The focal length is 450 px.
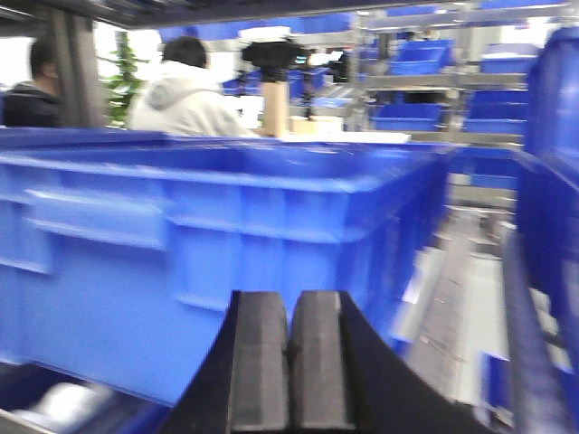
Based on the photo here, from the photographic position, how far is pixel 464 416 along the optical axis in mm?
71

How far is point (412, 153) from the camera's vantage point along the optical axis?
60.1 cm

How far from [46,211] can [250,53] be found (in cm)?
171.1

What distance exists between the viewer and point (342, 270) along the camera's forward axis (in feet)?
0.818

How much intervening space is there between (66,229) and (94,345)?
0.294 feet

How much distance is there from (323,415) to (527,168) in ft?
2.122

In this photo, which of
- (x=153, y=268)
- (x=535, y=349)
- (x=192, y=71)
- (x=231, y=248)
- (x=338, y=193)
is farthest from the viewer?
(x=192, y=71)

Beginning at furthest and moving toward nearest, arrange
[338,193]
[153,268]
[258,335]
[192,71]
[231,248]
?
[192,71] > [153,268] > [231,248] > [338,193] > [258,335]

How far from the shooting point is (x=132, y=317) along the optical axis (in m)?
0.291

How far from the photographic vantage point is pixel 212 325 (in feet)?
0.868

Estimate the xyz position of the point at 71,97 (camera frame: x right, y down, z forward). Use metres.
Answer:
(-0.550, -0.277, 1.152)

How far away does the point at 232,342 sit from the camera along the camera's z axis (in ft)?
0.303

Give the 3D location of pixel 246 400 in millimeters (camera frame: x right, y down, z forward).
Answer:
(-7, 33, 77)

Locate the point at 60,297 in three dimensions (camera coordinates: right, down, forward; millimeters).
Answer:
(-160, 65, 318)

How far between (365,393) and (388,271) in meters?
0.305

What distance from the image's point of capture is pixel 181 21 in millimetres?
1112

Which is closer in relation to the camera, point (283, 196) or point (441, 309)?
point (283, 196)

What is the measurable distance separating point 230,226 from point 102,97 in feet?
3.524

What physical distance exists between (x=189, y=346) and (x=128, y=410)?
72 mm

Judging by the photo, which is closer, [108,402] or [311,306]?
[311,306]

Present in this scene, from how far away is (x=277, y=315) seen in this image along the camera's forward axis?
100mm

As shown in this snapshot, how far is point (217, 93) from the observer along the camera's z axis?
173.9cm

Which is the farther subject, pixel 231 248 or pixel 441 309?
pixel 441 309
